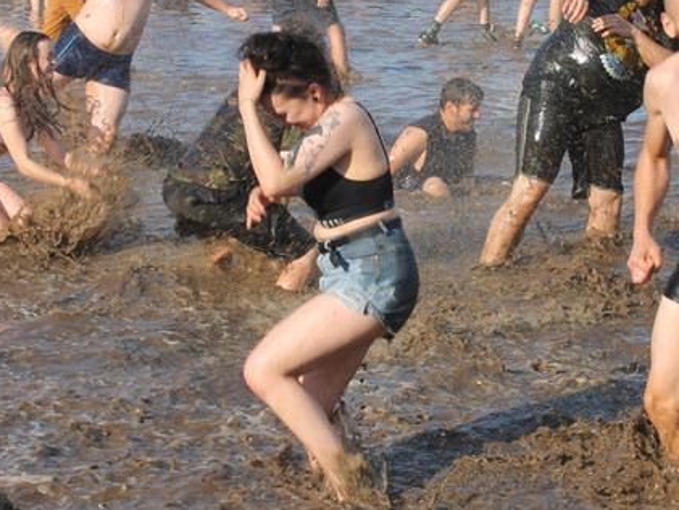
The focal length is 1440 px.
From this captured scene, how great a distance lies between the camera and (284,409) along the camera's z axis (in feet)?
15.5

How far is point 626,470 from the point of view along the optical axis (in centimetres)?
516

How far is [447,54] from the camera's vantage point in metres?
14.1

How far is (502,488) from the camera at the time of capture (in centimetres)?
518

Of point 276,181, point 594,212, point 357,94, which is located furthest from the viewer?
point 357,94

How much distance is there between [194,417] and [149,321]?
3.88ft

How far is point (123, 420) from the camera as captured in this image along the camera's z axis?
5757 mm

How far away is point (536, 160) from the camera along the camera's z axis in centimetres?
706

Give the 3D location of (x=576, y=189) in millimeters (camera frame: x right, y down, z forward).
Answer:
(1310, -361, 7915)

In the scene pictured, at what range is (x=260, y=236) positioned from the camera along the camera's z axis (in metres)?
7.24

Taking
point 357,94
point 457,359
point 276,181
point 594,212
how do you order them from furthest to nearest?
point 357,94, point 594,212, point 457,359, point 276,181

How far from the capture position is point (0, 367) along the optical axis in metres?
6.32

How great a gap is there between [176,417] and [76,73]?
3291mm

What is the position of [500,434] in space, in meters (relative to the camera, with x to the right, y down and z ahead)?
(0.63, 0.71, 5.64)

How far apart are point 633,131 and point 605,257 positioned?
3373mm

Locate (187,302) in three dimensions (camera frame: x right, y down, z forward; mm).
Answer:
(-744, 234, 7163)

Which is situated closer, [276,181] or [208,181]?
[276,181]

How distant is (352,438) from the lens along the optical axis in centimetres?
504

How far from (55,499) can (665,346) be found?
7.06 feet

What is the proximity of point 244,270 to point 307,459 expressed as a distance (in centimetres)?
231

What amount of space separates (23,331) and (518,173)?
252 centimetres

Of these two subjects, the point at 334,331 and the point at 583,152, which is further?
the point at 583,152

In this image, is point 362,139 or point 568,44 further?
point 568,44
